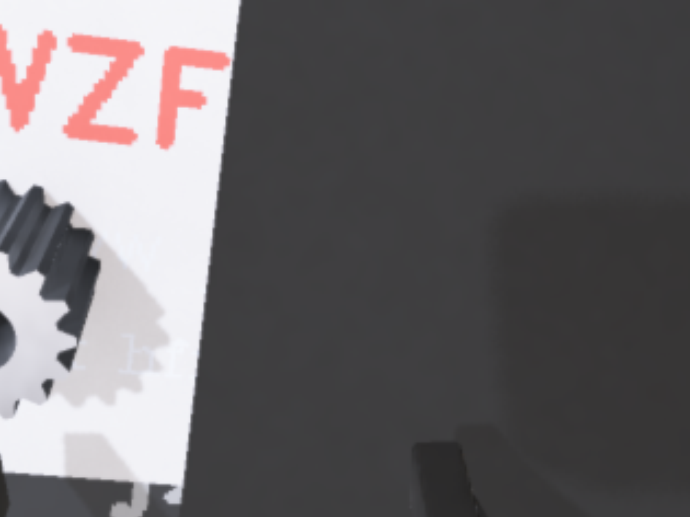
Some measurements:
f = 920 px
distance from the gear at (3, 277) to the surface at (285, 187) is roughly 42 mm
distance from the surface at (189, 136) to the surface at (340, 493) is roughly 68 mm
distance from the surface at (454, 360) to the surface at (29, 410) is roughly 68 mm
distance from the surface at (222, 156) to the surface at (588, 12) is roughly 55 mm
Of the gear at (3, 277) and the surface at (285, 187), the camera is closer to the gear at (3, 277).
